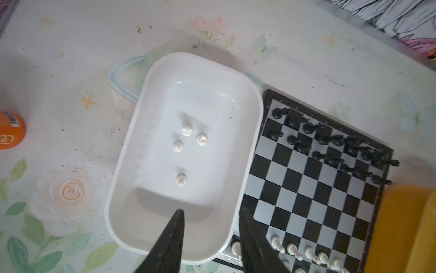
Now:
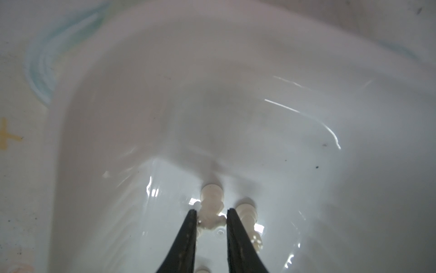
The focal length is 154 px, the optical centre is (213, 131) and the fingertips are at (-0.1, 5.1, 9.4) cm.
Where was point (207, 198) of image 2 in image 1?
[185, 129]
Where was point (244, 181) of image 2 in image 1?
[201, 123]
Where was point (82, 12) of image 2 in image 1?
[137, 56]
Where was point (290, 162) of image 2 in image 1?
[219, 115]
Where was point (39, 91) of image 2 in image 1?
[112, 83]
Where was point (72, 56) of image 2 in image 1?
[130, 71]
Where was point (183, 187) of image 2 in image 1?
[174, 126]
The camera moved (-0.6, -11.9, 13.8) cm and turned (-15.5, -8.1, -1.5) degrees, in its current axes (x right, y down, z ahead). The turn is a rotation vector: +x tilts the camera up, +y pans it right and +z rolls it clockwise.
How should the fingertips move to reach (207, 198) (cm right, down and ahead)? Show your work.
Match in image 1: (185, 129)
Lens distortion: small
Without the rotation = (185, 129) rotated by (15.5, 8.1, 1.5) degrees = (207, 86)
Parallax in y = 86 - 198 = -112 px
Pixels from centre = 86 - 131 = -45 px
Depth = (focal length × move down - pixels from centre × move ahead) / parallax = (154 × (-11.9) - (-45) × 13.8) / (-112) = (-1832.6 - (-621)) / (-112) = -1211.6 / (-112) = 10.8 cm
Right of the camera ≈ -0.4 cm
Down from the camera ≈ 4.4 cm
Offset = (right, down, depth) - fingertips = (-0.4, 4.4, 10.8) - (-0.1, 5.1, 9.4) = (-0.3, -0.7, 1.4) cm
Would the fingertips close on that exact spot? no
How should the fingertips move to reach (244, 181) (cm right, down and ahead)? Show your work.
Match in image 1: (201, 123)
Lens distortion: small
Without the rotation = (201, 123) rotated by (15.5, 8.1, 1.5) degrees = (224, 79)
Parallax in y = 79 - 181 = -102 px
Pixels from centre = 79 - 131 = -52 px
Depth = (focal length × move down - pixels from centre × move ahead) / parallax = (154 × (-11.9) - (-52) × 13.8) / (-102) = (-1832.6 - (-717.6)) / (-102) = -1115 / (-102) = 10.9 cm
Right of the camera ≈ 2.2 cm
Down from the camera ≈ 3.3 cm
Offset = (right, down, depth) - fingertips = (2.2, 3.3, 10.9) - (-0.1, 5.1, 9.4) = (2.3, -1.8, 1.5) cm
Would the fingertips close on that exact spot? no
